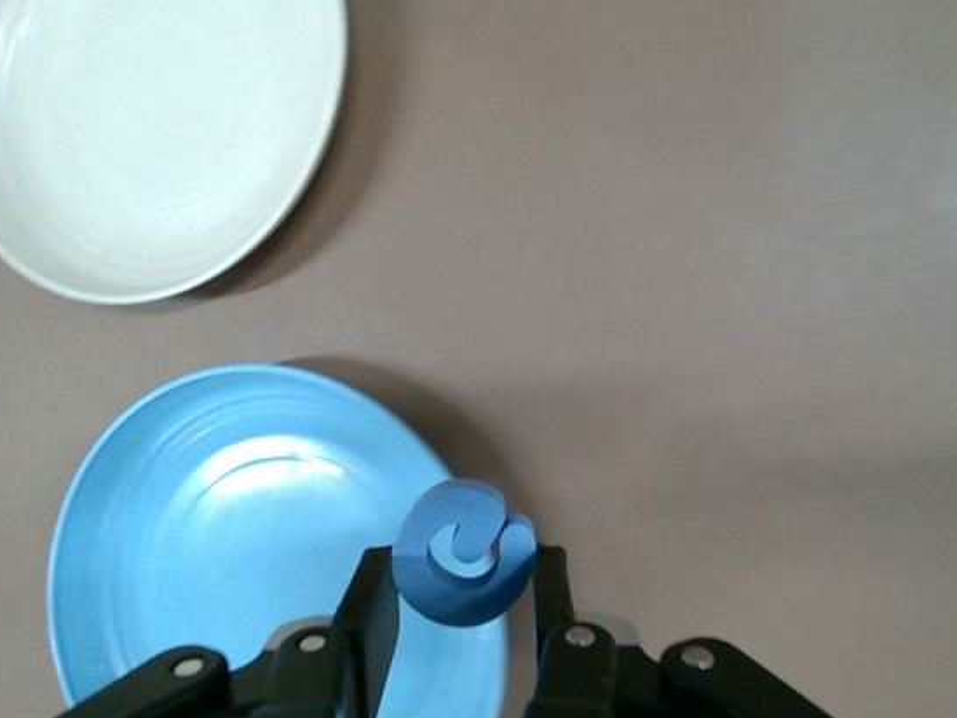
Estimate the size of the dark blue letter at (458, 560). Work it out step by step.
True size: about 3.2 cm
Endpoints: (422, 616), (503, 495)
Apparent size = sqrt((503 - 422)^2 + (616 - 495)^2) = 146 px
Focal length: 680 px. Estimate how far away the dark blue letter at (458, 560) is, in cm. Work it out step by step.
Depth = focal length * true size / apparent size = 680 * 3.2 / 146 = 14.9 cm
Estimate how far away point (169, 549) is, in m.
0.311
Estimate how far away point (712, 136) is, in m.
0.248
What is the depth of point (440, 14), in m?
0.271
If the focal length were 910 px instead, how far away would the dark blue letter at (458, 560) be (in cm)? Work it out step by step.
Depth = focal length * true size / apparent size = 910 * 3.2 / 146 = 19.9 cm
